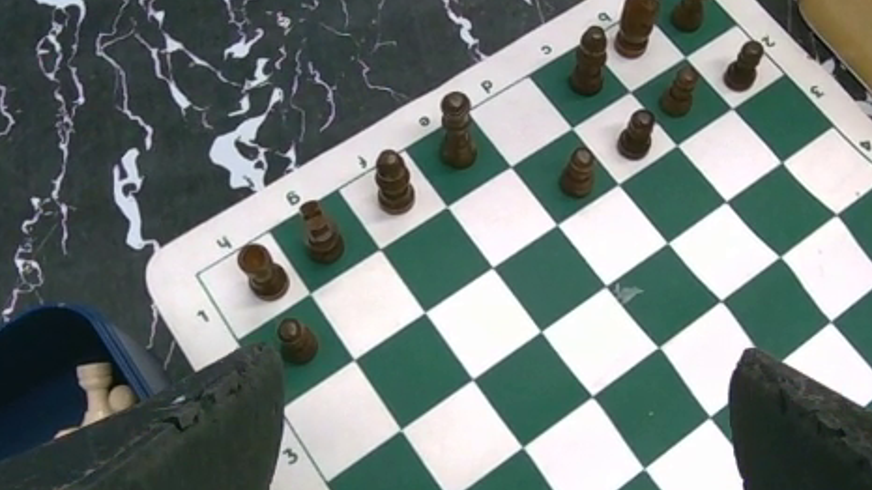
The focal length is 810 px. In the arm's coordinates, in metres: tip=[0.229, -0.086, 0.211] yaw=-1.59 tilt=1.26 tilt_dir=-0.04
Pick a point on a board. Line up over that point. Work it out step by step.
Board: at (506, 485)
Where the gripper would land: (482, 488)
Error right in the picture ~ 0.009 m
Error up in the picture ~ 0.001 m
Picture right, in the arm's axes = (cos(yaw), sin(yaw)) = (cos(-1.59), sin(-1.59)) = (-0.019, -1.000)
Picture up, in the arm's axes = (-sin(yaw), cos(yaw)) = (1.000, -0.019)
Move = error right * picture right + error up * picture up = 0.009 * (-0.019, -1.000) + 0.001 * (1.000, -0.019) = (0.001, -0.009) m
Goal = tip + move = (0.229, -0.086) + (0.001, -0.009) = (0.230, -0.095) m
Length of the move = sqrt(0.001**2 + (-0.009)**2) = 0.009 m
Lined up to begin with (within 0.02 m)? 0.009 < 0.02, so yes
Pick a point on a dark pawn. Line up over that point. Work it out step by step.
Dark pawn: at (264, 273)
Where the gripper would land: (482, 488)
Error right in the picture ~ -0.094 m
Error up in the picture ~ 0.085 m
Picture right, in the arm's axes = (cos(yaw), sin(yaw)) = (cos(-1.59), sin(-1.59)) = (-0.019, -1.000)
Picture up, in the arm's axes = (-sin(yaw), cos(yaw)) = (1.000, -0.019)
Move = error right * picture right + error up * picture up = -0.094 * (-0.019, -1.000) + 0.085 * (1.000, -0.019) = (0.087, 0.092) m
Goal = tip + move = (0.229, -0.086) + (0.087, 0.092) = (0.316, 0.006) m
Length of the move = sqrt(0.087**2 + 0.092**2) = 0.127 m
Lined up to begin with (within 0.02 m)? 0.127 >= 0.02, so no
